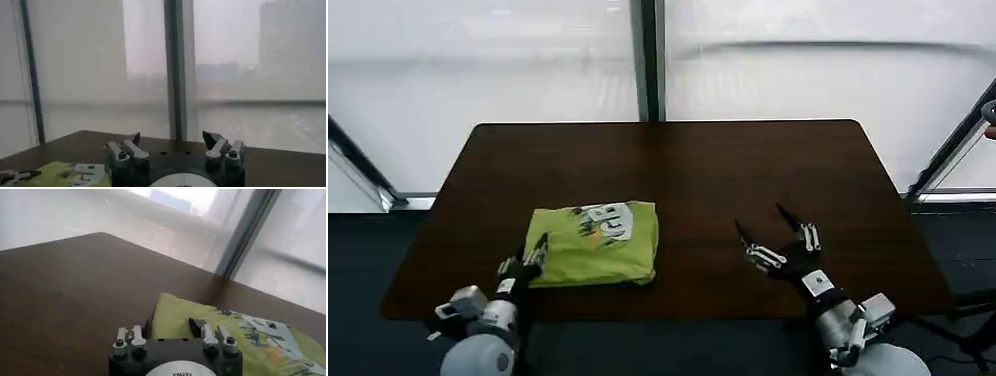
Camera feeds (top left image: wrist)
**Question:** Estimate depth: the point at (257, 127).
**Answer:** Approximately 480 mm.

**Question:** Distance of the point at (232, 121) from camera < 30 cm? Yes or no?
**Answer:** No.

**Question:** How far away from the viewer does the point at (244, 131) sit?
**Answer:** Roughly 491 mm from the viewpoint.

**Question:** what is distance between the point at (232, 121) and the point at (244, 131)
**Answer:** Looks like 47 mm.

